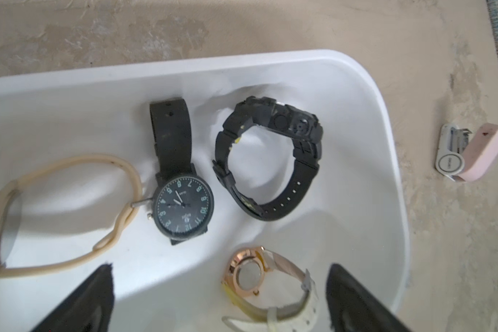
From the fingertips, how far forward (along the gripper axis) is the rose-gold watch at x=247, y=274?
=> 5 cm
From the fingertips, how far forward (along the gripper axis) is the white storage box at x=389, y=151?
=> 8 cm
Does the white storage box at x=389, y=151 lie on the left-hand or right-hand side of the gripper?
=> Right
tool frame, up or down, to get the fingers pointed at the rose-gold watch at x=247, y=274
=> Down
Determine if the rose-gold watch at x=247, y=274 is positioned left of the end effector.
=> Nope
